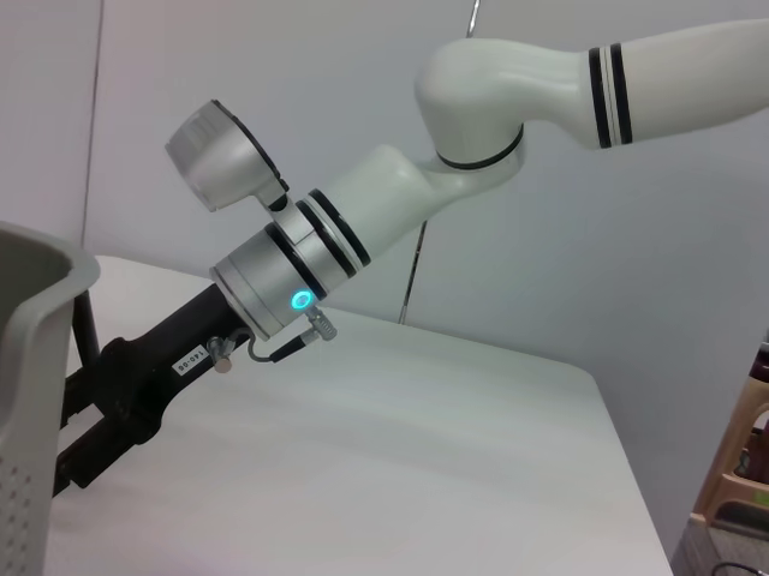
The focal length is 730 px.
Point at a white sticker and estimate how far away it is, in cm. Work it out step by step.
Pixel: (198, 354)
Opposite edges: (175, 371), (204, 350)
Size in the image = √((204 − 175)² + (371 − 350)²) = 36 px
Actual size ≈ 2.0 cm
Depth = focal length × actual size / size in the image = 730 × 2.0 / 36 = 40.6 cm
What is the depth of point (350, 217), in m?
0.420
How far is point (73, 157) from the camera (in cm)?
79.6
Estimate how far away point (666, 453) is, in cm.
84.6
